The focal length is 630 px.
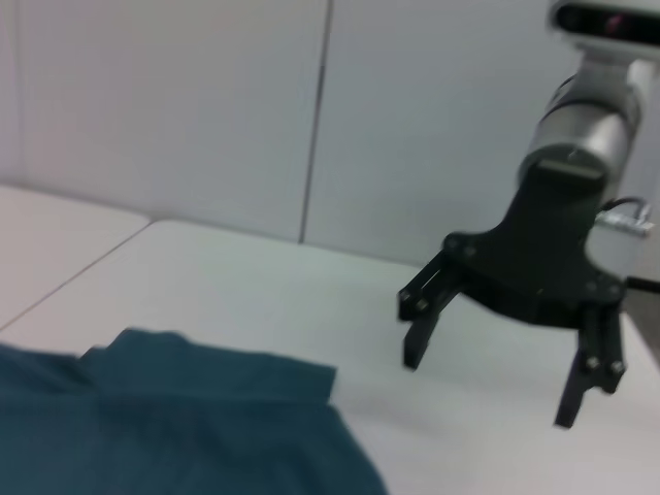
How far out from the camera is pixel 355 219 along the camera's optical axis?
2.620 feet

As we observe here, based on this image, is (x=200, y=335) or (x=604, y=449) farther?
(x=200, y=335)

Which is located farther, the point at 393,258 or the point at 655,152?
the point at 393,258

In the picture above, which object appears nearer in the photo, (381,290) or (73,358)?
(73,358)

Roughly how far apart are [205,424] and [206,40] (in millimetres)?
488

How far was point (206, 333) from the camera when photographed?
58.0 cm

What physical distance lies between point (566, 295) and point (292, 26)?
1.686ft

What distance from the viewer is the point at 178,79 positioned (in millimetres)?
780

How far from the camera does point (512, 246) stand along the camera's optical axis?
0.35 m

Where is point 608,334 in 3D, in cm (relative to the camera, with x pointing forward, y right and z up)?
(33.3, 15.0, -4.4)

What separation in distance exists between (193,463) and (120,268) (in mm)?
323

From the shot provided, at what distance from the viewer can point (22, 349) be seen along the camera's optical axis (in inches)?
20.06

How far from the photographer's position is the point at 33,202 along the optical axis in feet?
2.73

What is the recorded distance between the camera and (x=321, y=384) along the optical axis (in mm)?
520

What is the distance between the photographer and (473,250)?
36.1 cm

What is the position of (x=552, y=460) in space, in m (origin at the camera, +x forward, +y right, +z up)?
(0.472, 0.170, -0.155)

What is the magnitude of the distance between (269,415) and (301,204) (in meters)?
0.38

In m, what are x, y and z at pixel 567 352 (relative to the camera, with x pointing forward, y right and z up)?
(0.638, 0.246, -0.101)

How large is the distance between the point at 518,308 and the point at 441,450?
16.3cm

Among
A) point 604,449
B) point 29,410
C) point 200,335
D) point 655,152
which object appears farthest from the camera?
point 655,152

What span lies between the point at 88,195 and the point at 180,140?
0.16 metres

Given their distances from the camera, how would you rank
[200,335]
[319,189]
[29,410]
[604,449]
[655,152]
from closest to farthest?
[29,410] → [604,449] → [200,335] → [655,152] → [319,189]

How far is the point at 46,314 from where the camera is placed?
22.70 inches
